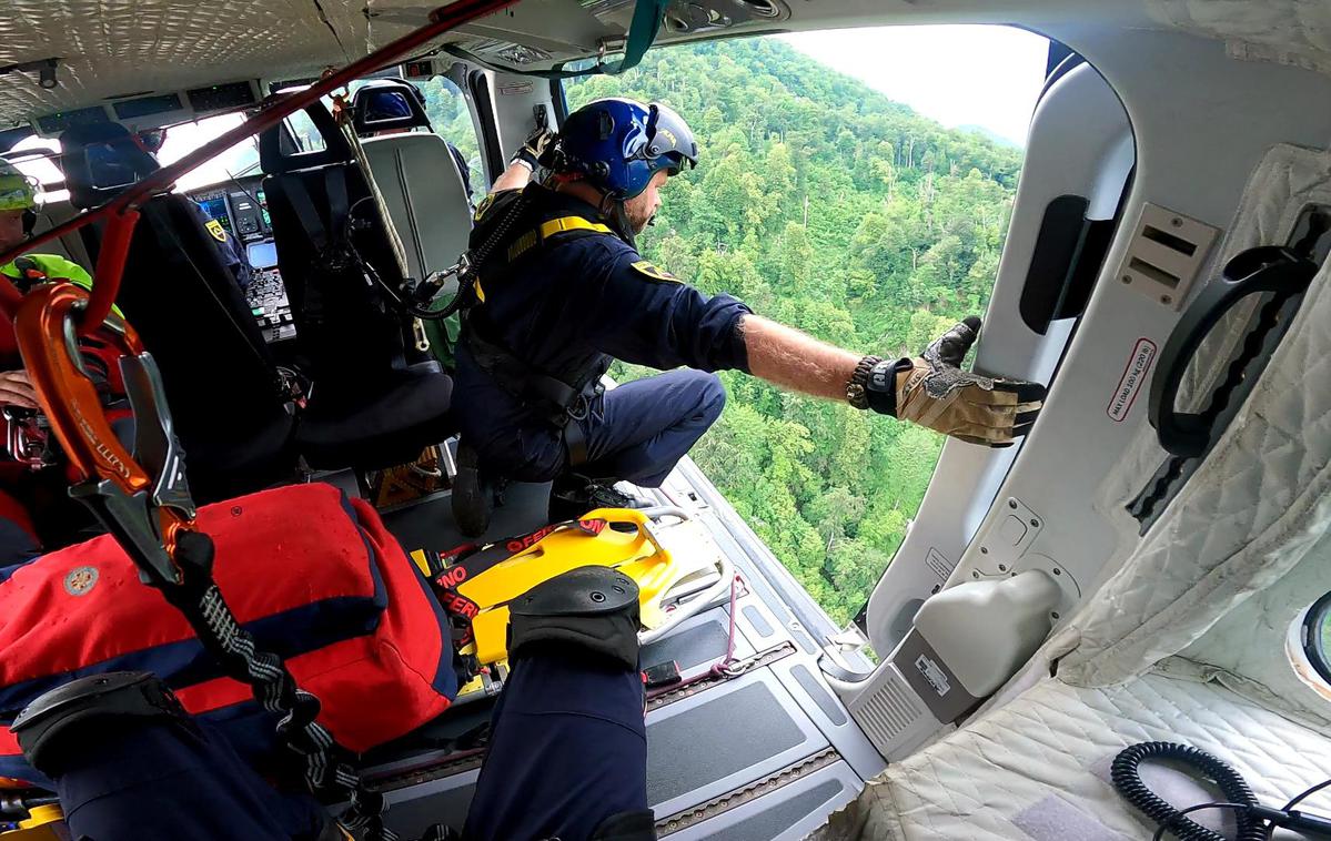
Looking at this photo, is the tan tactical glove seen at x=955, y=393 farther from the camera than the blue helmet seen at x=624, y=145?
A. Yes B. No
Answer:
B.
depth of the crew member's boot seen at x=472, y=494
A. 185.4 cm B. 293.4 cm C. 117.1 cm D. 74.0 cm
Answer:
A.
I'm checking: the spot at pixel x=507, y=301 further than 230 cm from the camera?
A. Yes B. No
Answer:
B.
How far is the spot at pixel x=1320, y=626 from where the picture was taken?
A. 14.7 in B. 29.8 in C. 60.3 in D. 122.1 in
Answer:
B.
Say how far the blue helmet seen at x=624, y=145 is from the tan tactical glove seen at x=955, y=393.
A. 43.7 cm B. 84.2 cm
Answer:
B.
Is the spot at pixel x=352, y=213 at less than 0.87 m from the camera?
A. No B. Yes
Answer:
A.
